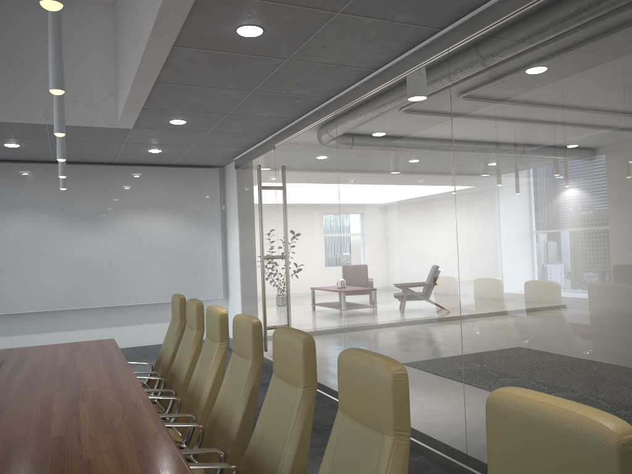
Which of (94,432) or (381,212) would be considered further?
(381,212)

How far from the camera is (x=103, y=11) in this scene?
687cm

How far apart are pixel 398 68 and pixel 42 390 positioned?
3.87 meters

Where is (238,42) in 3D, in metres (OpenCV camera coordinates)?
(-0.62, -1.56, 4.41)

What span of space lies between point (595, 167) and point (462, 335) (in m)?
1.67

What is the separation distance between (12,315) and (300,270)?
5.30m

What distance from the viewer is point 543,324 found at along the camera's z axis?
3522mm

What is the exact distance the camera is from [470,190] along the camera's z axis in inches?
162

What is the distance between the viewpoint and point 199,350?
4.78 metres

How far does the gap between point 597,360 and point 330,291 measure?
11.6ft

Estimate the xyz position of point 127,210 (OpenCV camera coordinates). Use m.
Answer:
(-3.36, -0.48, 9.75)

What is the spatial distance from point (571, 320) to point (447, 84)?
6.76 ft

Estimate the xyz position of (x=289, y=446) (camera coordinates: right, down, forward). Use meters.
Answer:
(-0.13, 0.98, 2.56)

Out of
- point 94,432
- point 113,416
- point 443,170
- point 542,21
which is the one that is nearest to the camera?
point 94,432

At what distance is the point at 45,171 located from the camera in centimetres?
923

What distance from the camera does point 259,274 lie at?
873 centimetres

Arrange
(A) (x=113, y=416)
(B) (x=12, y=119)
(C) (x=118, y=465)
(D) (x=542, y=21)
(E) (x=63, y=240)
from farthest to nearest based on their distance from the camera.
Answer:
(E) (x=63, y=240), (B) (x=12, y=119), (D) (x=542, y=21), (A) (x=113, y=416), (C) (x=118, y=465)

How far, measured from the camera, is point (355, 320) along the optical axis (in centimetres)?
584

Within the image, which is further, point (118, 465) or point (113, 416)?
point (113, 416)

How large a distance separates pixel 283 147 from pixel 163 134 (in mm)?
1675

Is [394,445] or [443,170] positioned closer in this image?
[394,445]

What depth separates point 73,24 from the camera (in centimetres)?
672

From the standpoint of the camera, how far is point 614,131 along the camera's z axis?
9.95 feet
